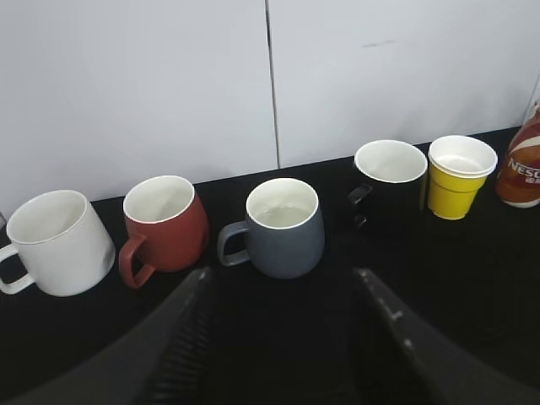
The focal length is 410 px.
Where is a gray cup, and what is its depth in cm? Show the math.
Position in the image: (272, 249)
Opposite edges: (263, 272), (286, 178)
Span in pixels = √((286 − 263)² + (272 − 178)²) = 97 px
True span ≈ 10.9 cm
Depth = focal length × true span / span in pixels = 410 × 10.9 / 97 = 46.1 cm
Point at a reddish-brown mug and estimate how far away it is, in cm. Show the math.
Position in the image: (164, 211)
Opposite edges: (138, 184), (174, 270)
Span in pixels = √((174 − 138)² + (270 − 184)²) = 93 px
True span ≈ 10.8 cm
Depth = focal length × true span / span in pixels = 410 × 10.8 / 93 = 47.6 cm
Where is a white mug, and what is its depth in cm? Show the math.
Position in the image: (59, 236)
Opposite edges: (57, 191), (57, 295)
Span in pixels = 295 − 191 = 104 px
True span ≈ 11.8 cm
Depth = focal length × true span / span in pixels = 410 × 11.8 / 104 = 46.5 cm
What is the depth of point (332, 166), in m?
0.626
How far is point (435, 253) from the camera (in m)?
0.478
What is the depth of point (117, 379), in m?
0.065
